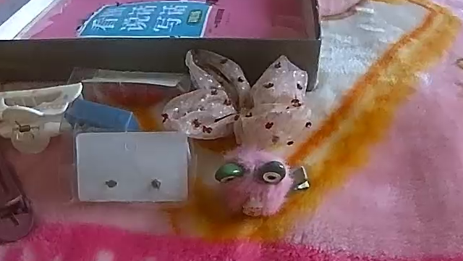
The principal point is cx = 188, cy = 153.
What are the coordinates, in cm, of the pink fuzzy clip in a camera-centered frame with axes x right, y up, z backward? (3.6, -1.8, -23.1)
Compute the position of the dotted bow relative to the camera in cm. Axis convention: x right, y up, z backward. (3.3, 2.6, -28.5)
Using a camera-centered coordinate system with x right, y up, z backward, where is the earring card, in cm? (-3.0, -1.4, -25.0)
